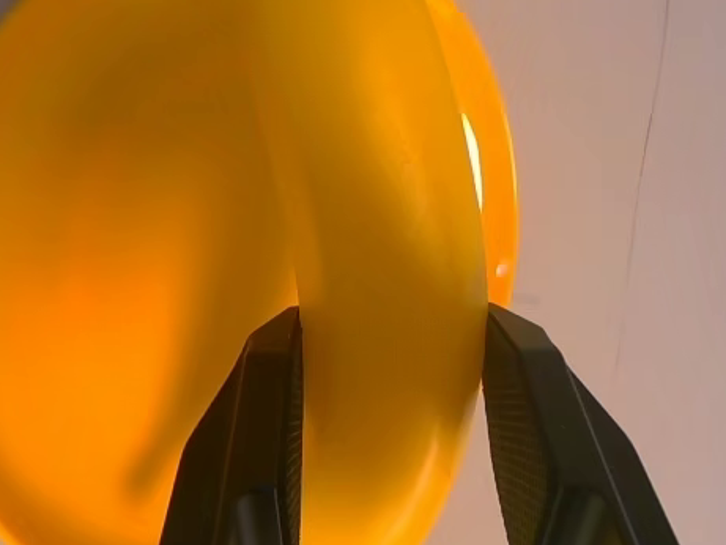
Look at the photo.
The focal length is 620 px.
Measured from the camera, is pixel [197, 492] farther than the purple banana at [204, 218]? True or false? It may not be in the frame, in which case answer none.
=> none
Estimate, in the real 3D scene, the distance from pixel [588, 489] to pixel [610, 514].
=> Best guess: 0.4cm.
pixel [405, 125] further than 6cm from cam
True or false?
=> True.
